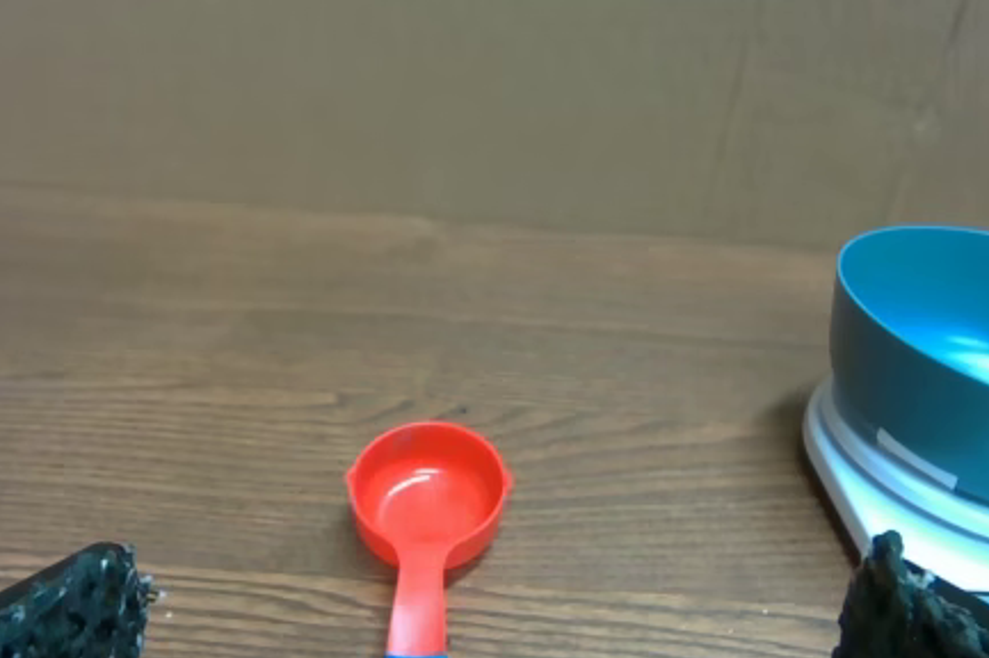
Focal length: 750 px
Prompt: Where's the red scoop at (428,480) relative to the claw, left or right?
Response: left

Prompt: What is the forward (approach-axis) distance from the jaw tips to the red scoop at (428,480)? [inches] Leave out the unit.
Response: 8

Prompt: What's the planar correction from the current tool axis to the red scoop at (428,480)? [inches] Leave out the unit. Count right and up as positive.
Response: [-1, -5]

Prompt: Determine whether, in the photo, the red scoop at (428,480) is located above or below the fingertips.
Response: above

